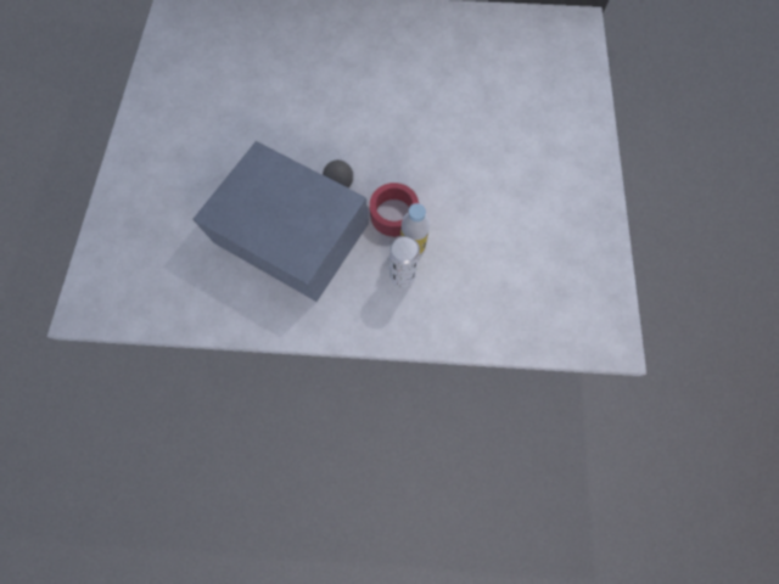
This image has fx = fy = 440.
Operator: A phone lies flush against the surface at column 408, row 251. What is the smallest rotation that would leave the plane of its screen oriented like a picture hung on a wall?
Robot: roughly 89°
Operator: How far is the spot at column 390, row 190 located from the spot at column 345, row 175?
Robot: roughly 3.8 in
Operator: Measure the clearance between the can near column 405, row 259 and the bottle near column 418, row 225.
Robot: roughly 0.6 in
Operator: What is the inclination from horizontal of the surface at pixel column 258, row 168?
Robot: roughly 0°
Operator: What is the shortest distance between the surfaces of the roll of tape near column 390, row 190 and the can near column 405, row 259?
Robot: roughly 2.4 in
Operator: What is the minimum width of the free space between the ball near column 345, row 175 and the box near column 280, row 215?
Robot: roughly 0.7 in
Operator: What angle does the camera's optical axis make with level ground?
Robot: roughly 72°
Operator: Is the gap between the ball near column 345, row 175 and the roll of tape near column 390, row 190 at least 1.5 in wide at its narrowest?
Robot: yes
